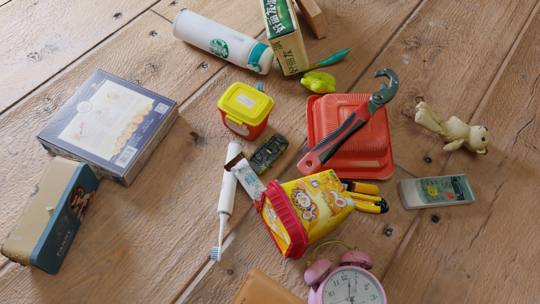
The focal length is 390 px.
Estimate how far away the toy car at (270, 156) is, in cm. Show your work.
Opposite edges: (251, 169), (284, 137)
Actual span parallel to the image plane ≈ 8.5 cm
Span in the image = sqrt((284 - 251)^2 + (169 - 137)^2) = 46 px
Distance from the camera = focal length * actual span / span in the image = 390 * 8.5 / 46 = 72.1 cm
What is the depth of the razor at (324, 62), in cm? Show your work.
Opposite edges: (302, 72), (350, 50)
Actual span parallel to the image plane ≈ 11.6 cm
Span in the image = sqrt((350 - 302)^2 + (72 - 50)^2) = 53 px
Distance from the camera = focal length * actual span / span in the image = 390 * 11.6 / 53 = 85.4 cm
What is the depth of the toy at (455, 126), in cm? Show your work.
Opposite edges: (414, 120), (487, 150)
Actual span parallel to the image plane ≈ 15.6 cm
Span in the image = sqrt((487 - 414)^2 + (150 - 120)^2) = 79 px
Distance from the camera = focal length * actual span / span in the image = 390 * 15.6 / 79 = 77.0 cm
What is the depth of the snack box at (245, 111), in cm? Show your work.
Opposite edges: (219, 99), (267, 123)
Actual span parallel to the image plane ≈ 10.2 cm
Span in the image = sqrt((267 - 219)^2 + (123 - 99)^2) = 54 px
Distance from the camera = focal length * actual span / span in the image = 390 * 10.2 / 54 = 73.7 cm
